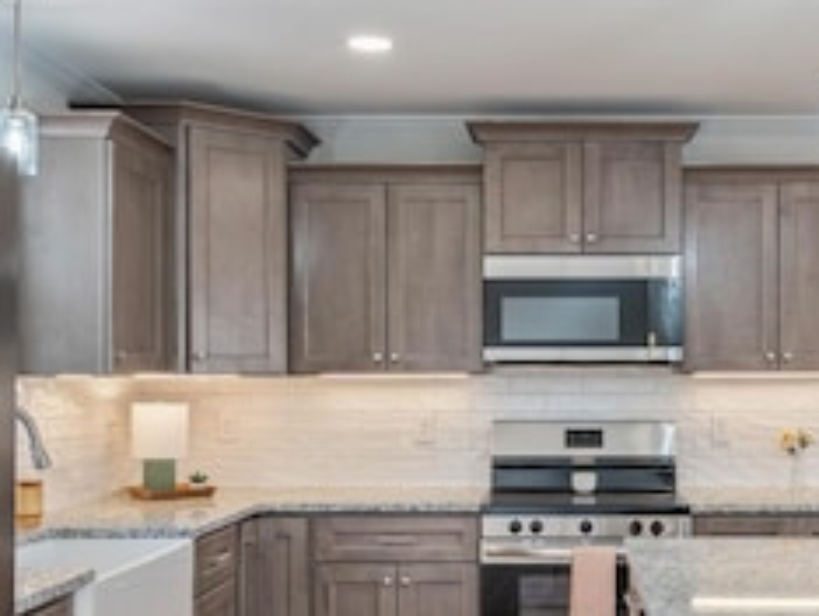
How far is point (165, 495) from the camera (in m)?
4.46
